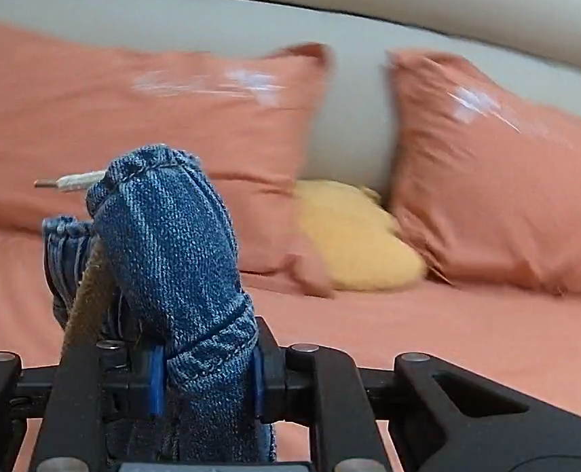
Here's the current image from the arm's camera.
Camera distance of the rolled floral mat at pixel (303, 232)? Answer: can't see any rolled floral mat
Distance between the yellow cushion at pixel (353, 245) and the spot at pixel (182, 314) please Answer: 0.685m
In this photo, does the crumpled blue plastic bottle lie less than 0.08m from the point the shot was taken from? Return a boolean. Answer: not in the image
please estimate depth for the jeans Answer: 0.117m
